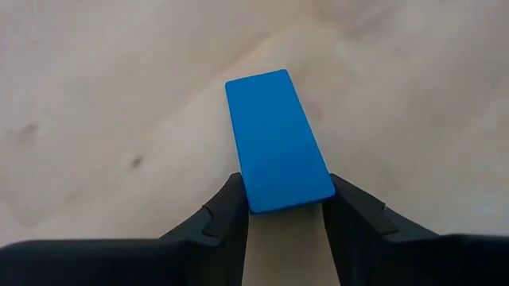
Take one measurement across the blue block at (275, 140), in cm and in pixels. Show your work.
Actual size ~ 2.9 cm
Endpoints: (237, 150), (311, 131)
Apparent size = sqrt((311 - 237)**2 + (150 - 131)**2) = 76 px
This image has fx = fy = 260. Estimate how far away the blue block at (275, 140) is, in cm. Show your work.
Distance = focal length * actual size / apparent size = 260 * 2.9 / 76 = 9.9 cm
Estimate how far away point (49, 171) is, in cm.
11.2
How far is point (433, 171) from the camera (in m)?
0.115
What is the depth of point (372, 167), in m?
0.115
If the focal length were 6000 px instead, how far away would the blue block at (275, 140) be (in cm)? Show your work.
Distance = focal length * actual size / apparent size = 6000 * 2.9 / 76 = 228.9 cm
